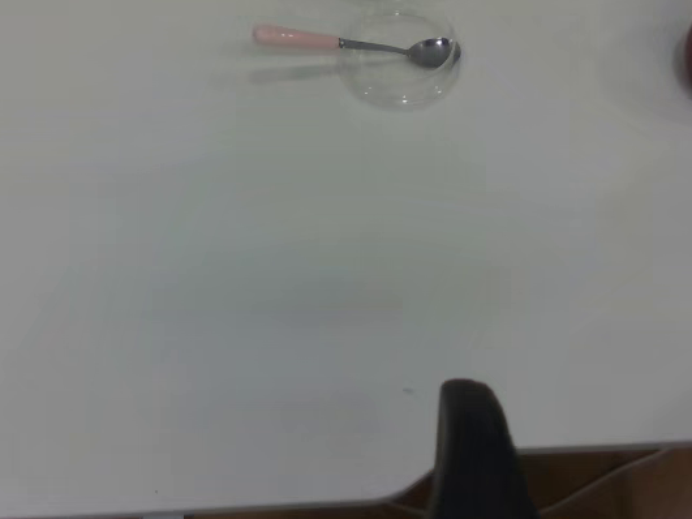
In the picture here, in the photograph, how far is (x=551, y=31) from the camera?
0.60m

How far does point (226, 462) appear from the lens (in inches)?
18.19

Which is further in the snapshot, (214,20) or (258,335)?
(214,20)

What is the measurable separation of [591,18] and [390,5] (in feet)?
0.49

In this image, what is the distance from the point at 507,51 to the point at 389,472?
31.7 centimetres

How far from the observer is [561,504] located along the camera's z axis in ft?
4.65

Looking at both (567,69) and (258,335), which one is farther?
(567,69)

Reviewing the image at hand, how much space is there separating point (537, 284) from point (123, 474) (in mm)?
276

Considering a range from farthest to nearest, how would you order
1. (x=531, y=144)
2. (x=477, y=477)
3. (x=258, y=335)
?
(x=531, y=144)
(x=258, y=335)
(x=477, y=477)

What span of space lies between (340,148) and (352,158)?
0.039 ft

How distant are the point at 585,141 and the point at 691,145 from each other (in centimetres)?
7.0

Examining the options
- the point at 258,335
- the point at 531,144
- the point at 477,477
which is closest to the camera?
the point at 477,477

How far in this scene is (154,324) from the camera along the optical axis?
1.629ft

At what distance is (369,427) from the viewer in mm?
471

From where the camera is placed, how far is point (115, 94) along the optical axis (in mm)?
570

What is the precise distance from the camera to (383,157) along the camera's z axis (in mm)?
550

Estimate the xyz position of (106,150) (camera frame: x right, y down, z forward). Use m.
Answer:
(-0.166, -0.075, 0.550)

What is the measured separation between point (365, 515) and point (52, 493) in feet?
3.38

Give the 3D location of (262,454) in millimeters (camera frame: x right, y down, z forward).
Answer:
(-48, 113, 464)

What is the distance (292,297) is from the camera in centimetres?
50.5

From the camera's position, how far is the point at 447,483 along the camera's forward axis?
0.09 metres

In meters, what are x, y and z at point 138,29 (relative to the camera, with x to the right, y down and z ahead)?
(-0.155, -0.172, 0.595)

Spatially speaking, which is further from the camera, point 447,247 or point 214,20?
point 214,20
